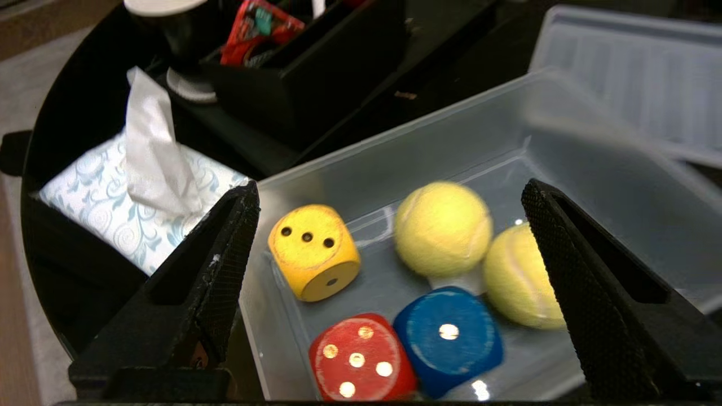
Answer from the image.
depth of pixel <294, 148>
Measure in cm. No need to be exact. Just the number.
36

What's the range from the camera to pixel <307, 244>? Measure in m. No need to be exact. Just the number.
0.27

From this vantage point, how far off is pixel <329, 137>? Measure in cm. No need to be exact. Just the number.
36

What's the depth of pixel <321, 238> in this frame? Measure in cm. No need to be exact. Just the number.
27

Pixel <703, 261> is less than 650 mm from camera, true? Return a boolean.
True

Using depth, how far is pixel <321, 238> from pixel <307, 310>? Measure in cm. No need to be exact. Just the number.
7

